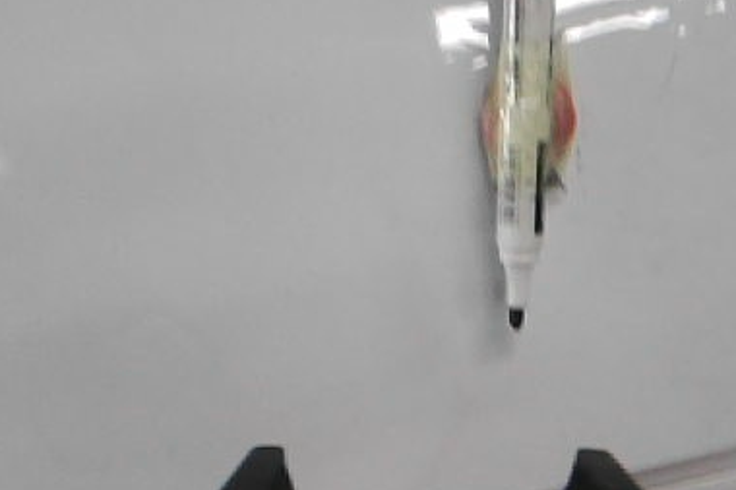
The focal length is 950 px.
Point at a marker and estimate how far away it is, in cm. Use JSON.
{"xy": [527, 117], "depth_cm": 28.1}
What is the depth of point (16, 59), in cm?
29.5
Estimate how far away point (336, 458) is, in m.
0.321
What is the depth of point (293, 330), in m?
0.313
